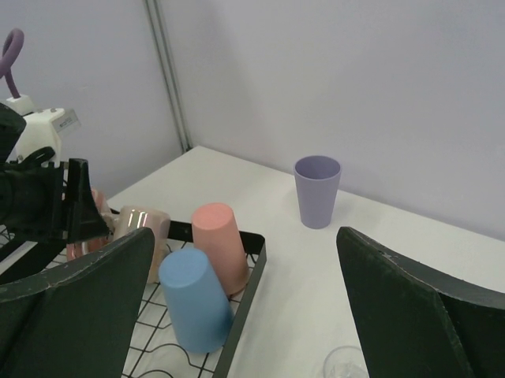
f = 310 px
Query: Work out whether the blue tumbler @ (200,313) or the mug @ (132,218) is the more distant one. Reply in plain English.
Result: Looking at the blue tumbler @ (200,313) and the mug @ (132,218), the one further back is the mug.
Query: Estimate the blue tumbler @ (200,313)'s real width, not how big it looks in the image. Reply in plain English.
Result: The width of the blue tumbler @ (200,313) is 7.3 cm.
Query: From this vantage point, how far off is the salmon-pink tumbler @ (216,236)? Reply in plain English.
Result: Looking through the camera, the salmon-pink tumbler @ (216,236) is about 43.0 cm away.
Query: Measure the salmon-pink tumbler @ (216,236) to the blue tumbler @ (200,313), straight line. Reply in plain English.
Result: distance from the salmon-pink tumbler @ (216,236) to the blue tumbler @ (200,313) is roughly 10.2 cm
